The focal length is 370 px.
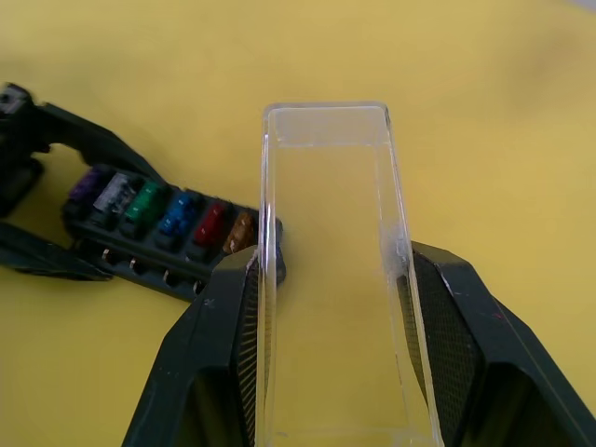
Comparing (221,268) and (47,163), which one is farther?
(47,163)

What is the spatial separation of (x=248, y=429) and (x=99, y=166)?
15.5 cm

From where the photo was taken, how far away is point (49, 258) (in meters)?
0.160

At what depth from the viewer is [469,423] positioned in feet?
0.206

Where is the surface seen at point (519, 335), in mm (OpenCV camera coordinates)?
(37, 19, 61)

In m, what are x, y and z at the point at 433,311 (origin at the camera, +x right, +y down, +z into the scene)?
(0.027, 0.018, 0.074)

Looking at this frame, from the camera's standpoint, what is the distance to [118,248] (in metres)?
0.166

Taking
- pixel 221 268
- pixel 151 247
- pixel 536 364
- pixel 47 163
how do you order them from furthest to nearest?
pixel 47 163, pixel 151 247, pixel 221 268, pixel 536 364

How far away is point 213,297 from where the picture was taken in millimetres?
70

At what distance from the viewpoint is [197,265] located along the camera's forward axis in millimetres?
158

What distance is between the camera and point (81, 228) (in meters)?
0.165

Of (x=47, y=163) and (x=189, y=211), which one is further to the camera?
(x=47, y=163)

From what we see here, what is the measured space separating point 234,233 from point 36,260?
8.7 cm

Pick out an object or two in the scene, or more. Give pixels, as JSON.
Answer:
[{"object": "clear cover", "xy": [330, 269]}]

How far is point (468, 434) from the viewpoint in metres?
0.064

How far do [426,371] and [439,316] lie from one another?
1.2 centimetres

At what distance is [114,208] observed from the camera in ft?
0.547
